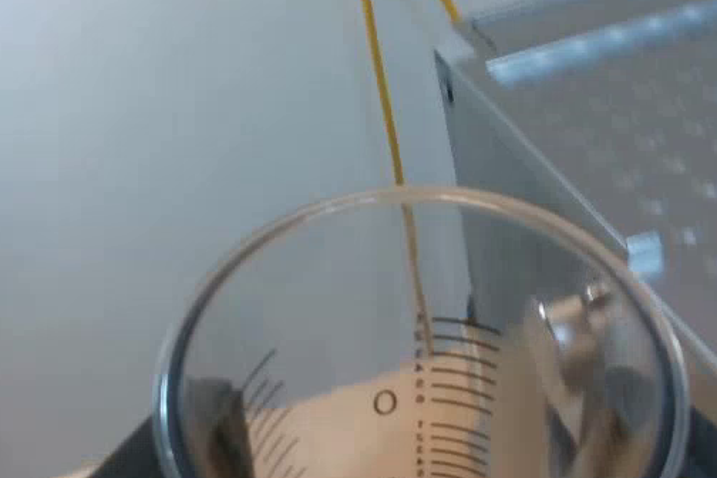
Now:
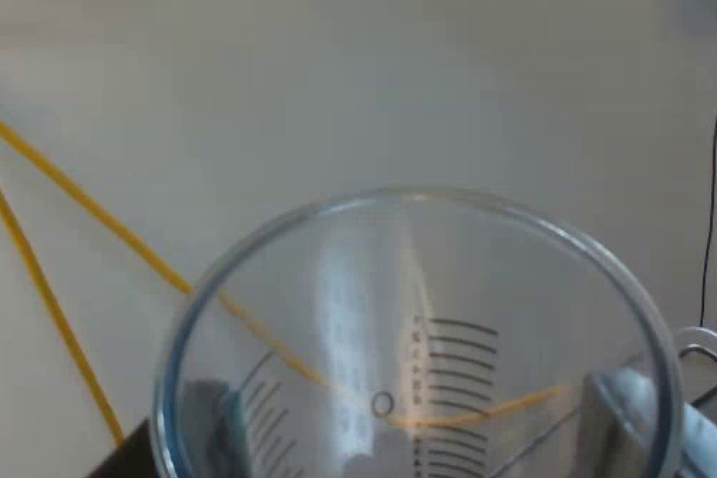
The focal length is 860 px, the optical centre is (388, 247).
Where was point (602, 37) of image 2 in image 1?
out of view
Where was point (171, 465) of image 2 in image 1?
on the gripper
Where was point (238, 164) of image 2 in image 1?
out of view
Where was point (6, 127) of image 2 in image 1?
out of view
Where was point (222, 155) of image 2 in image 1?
out of view
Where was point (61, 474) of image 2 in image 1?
[354, 187]
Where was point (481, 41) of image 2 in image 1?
out of view
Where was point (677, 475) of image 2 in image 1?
on the gripper
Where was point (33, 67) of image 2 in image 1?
out of view
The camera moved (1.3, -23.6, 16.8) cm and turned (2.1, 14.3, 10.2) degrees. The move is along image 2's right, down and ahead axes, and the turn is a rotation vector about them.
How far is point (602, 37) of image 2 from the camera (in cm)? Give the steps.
Match in image 1: out of view, so can't triangulate
Depth by eye ≈ 92.0 cm
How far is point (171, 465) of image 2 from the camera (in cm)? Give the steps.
Match in image 1: it moves with the camera, so can't triangulate
Depth by eye ≈ 9.0 cm
